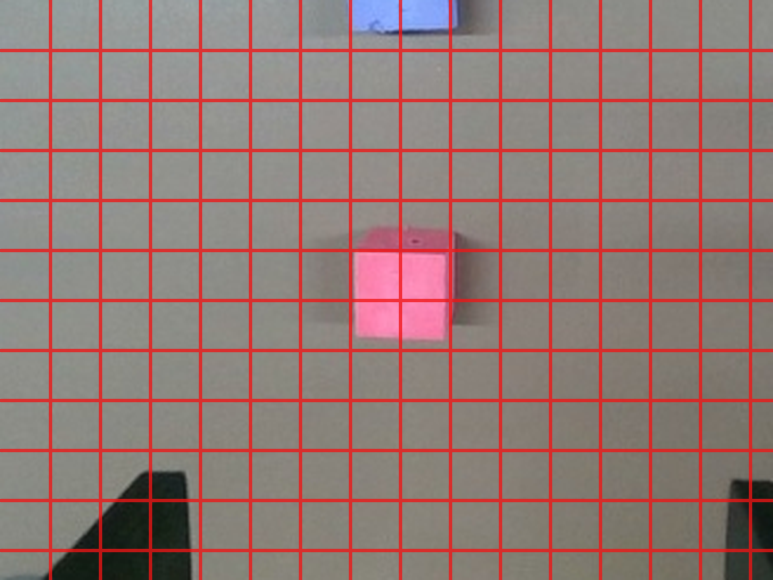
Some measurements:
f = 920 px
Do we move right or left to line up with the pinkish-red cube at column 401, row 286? left
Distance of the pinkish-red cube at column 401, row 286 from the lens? approximately 595 mm
